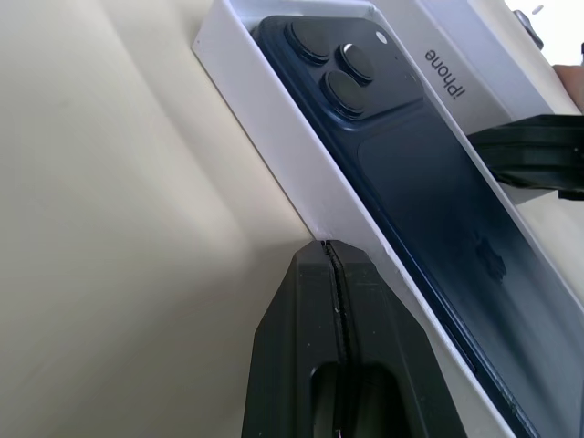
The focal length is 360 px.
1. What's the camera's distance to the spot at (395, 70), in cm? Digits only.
13.3
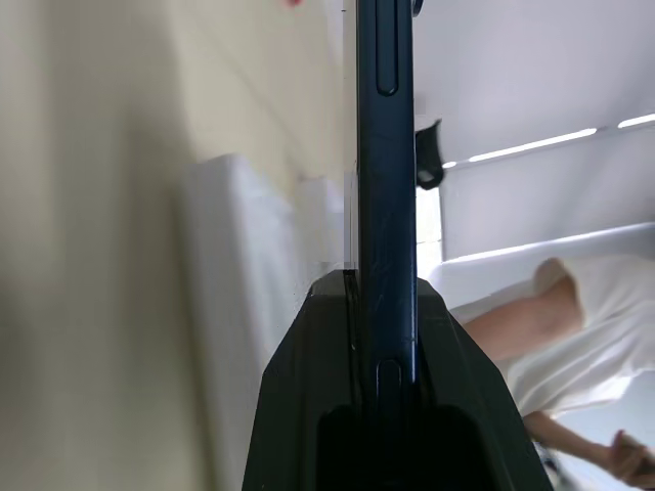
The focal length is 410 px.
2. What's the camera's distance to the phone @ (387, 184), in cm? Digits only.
6.4
